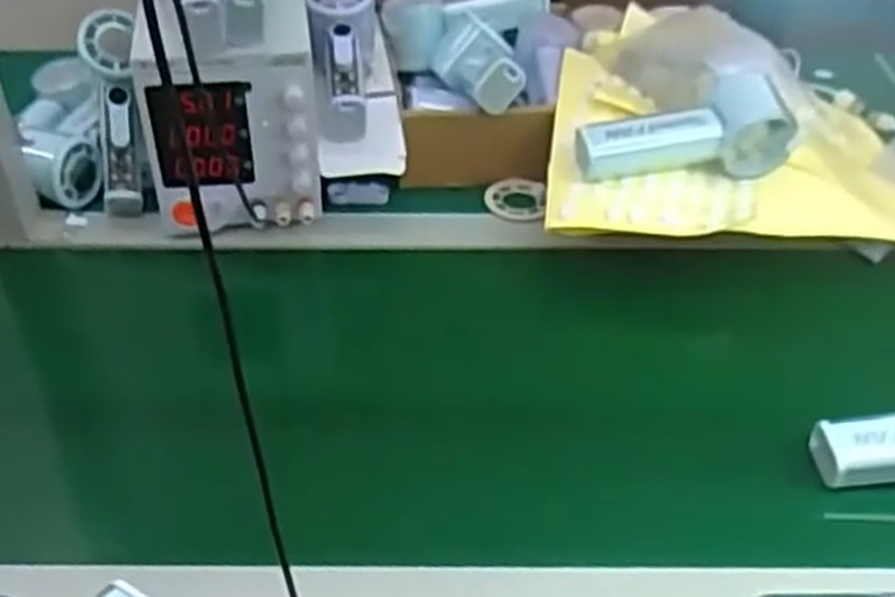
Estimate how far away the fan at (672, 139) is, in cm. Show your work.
Opposite edges: (577, 128), (797, 126)
Actual span ≈ 16.3 cm
Apparent span = √((797 − 577)² + (128 − 126)²) = 220 px
Focal length ≈ 930 px
Distance = focal length × actual span / apparent span = 930 × 16.3 / 220 = 68.9 cm
